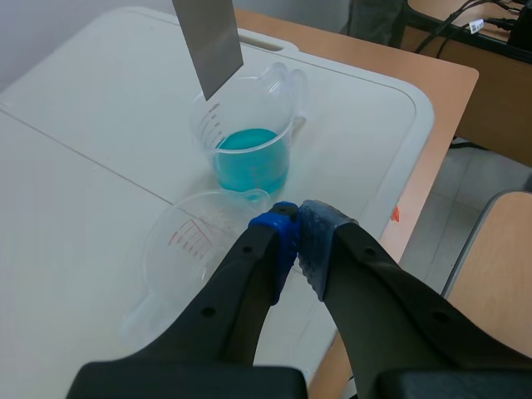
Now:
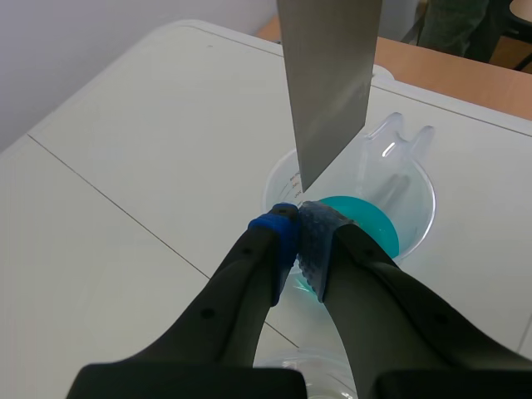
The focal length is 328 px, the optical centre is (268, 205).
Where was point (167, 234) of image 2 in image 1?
[118, 172]
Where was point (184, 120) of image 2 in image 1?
[128, 86]
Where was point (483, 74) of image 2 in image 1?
[386, 54]
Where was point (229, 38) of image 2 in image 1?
[165, 19]
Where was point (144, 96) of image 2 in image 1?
[91, 69]
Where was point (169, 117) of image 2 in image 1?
[114, 84]
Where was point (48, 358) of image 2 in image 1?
[22, 270]
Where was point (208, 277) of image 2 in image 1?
[152, 199]
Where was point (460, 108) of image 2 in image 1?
[344, 69]
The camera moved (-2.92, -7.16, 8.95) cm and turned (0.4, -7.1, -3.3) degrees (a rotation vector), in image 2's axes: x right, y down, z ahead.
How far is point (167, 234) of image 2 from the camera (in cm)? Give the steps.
In image 1: (118, 172)
Lens distortion: small
With the camera's turn undone = (118, 172) rotated by (-0.4, 7.1, 3.3) degrees = (167, 169)
Disparity in y = 169 - 234 = -65 px
Pixels from centre = 169 - 205 = -36 px
Depth = (focal length × move down - pixels from centre × move ahead) / disparity = (328 × (-7.16) - (-36) × 8.95) / (-65) = (-2348.48 - (-322.2)) / (-65) = -2026.28 / (-65) = 31.2 cm
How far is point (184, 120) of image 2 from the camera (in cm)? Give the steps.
In image 1: (128, 86)
Lens distortion: small
With the camera's turn undone = (128, 86) rotated by (-0.4, 7.1, 3.3) degrees = (181, 87)
Disparity in y = 87 - 120 = -33 px
Pixels from centre = 87 - 205 = -118 px
Depth = (focal length × move down - pixels from centre × move ahead) / disparity = (328 × (-7.16) - (-118) × 8.95) / (-33) = (-2348.48 - (-1056.1)) / (-33) = -1292.38 / (-33) = 39.2 cm
